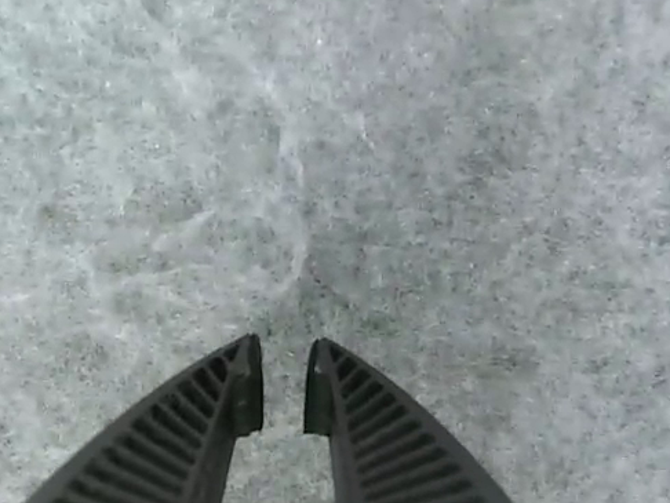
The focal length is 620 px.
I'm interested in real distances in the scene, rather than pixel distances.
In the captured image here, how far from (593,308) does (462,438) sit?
0.166 feet

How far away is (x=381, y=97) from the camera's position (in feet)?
0.568

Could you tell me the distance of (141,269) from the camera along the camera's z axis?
0.162 metres

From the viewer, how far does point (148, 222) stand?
164 mm

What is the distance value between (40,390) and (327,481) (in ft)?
0.252

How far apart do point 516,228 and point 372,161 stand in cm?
4.3

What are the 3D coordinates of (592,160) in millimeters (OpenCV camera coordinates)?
(72, -25, 178)

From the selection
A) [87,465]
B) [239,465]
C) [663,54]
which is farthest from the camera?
[663,54]

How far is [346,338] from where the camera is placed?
165 mm

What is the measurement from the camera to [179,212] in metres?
0.164

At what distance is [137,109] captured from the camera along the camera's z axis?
0.548 feet

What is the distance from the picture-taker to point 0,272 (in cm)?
15.9

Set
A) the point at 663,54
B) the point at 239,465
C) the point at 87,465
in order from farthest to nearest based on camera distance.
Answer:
the point at 663,54
the point at 239,465
the point at 87,465

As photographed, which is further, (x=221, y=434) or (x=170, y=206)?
(x=170, y=206)

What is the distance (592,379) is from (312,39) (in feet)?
0.393

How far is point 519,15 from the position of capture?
18.0 cm

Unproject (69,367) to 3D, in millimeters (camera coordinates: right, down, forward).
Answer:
(-68, 30, 157)

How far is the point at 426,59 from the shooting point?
17.6 centimetres

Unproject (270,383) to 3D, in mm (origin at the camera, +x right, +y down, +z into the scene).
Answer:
(-17, 35, 161)

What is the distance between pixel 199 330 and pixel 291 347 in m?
0.025

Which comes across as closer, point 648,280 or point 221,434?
point 221,434

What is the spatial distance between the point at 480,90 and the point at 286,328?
0.086 m

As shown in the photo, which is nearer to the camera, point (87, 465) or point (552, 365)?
point (87, 465)
